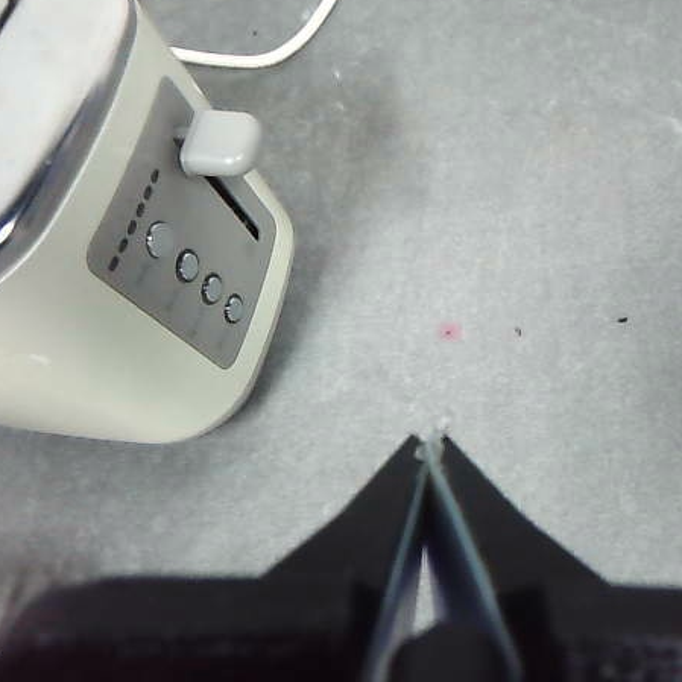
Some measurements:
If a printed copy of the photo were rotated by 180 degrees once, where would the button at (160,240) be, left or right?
Right.
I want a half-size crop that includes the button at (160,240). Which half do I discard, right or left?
Right.
